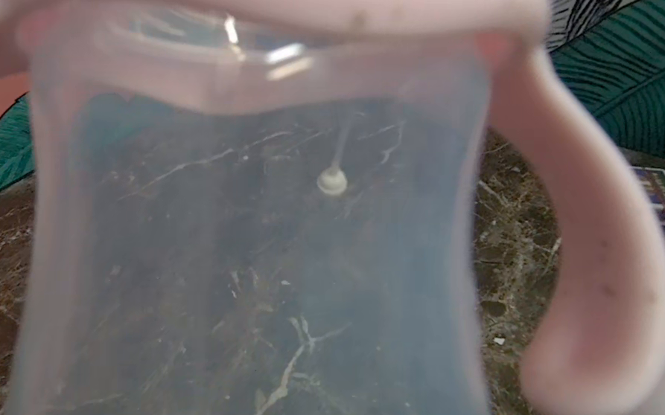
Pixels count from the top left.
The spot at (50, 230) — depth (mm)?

60 millimetres.

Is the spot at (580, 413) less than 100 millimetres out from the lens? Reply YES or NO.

YES.

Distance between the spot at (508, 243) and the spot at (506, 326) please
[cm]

9.3 centimetres.

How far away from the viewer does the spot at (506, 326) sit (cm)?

40.4 centimetres.

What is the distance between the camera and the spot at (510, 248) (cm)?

47.2 centimetres.

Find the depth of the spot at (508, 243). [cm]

47.7 centimetres.

